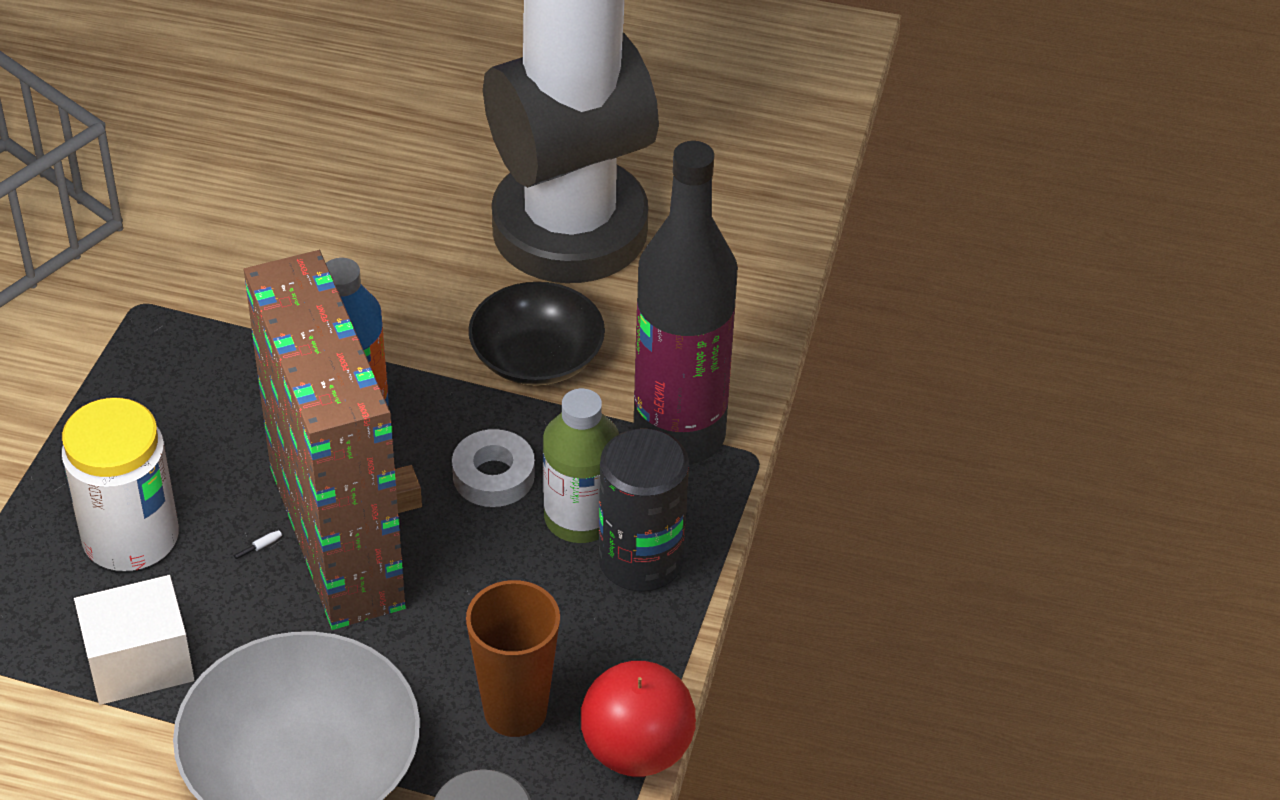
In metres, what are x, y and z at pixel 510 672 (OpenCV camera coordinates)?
(-0.091, 0.192, 1.732)

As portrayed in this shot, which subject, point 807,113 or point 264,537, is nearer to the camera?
point 264,537

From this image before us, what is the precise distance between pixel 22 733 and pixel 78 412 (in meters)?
0.240

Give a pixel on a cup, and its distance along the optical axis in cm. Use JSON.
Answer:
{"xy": [518, 673], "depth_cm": 173.4}

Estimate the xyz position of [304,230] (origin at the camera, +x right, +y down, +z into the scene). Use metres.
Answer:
(-0.294, -0.149, 2.161)

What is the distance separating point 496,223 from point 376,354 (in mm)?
223

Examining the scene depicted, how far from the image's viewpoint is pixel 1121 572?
2766 millimetres

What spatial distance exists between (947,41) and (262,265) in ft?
5.818

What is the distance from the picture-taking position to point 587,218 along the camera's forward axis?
2.106 meters

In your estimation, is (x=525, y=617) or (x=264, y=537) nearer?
(x=525, y=617)

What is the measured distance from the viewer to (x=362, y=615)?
1867mm

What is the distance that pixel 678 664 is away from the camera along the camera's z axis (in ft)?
6.077

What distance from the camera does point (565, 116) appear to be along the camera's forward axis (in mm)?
2007

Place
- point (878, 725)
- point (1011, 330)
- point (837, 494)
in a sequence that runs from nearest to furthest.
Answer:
point (878, 725)
point (837, 494)
point (1011, 330)

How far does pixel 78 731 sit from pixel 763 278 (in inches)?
27.83

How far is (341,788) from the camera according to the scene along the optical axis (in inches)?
69.55

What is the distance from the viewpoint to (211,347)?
206.2 centimetres

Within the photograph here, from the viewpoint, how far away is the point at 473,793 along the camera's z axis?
164.4 cm
